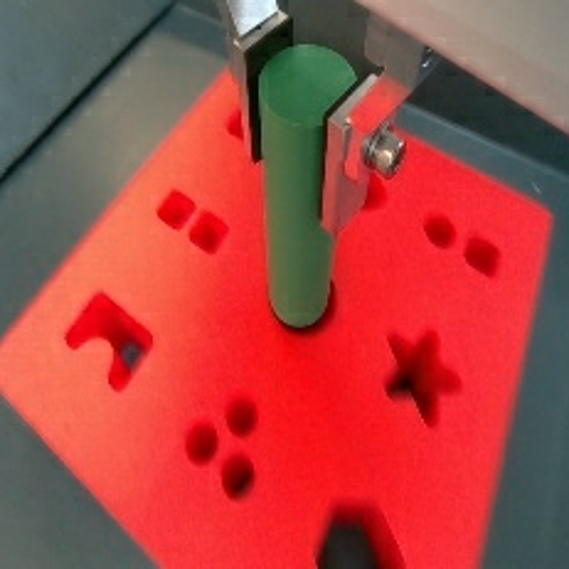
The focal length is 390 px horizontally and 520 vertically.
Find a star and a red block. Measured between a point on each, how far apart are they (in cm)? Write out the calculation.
Star: pixel (419, 373), depth ≈ 21.1 cm
Red block: pixel (156, 363), depth ≈ 18.9 cm
Gap in the image plane ≈ 13.8 cm
Depth gap = 21.1 − 18.9 = 2.2 cm
Total distance = √(gap in the image plane² + depth gap²) = √(13.8² + 2.2²) = 14.0 cm
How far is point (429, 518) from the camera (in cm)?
15.9
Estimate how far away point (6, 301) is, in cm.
25.8
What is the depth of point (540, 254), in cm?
21.6
